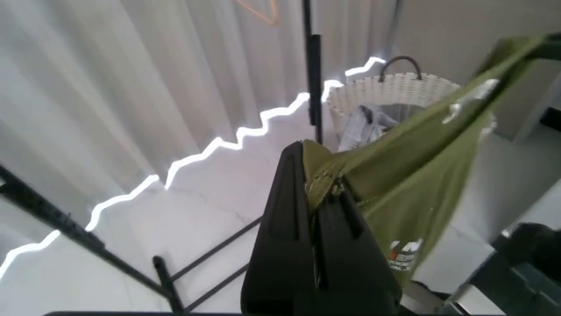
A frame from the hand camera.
Input: Estimate the depth separation of pixel (124,127) relative to pixel (315,68).
Output: Pixel (124,127) is farther by 441 mm.
Input: Which object lies further away from the lens, pixel (520,302) or pixel (387,83)?
Output: Pixel (387,83) is farther.
Input: Tell me the distance from the viewpoint to pixel (18,247).
Output: 1279 mm, roughly.
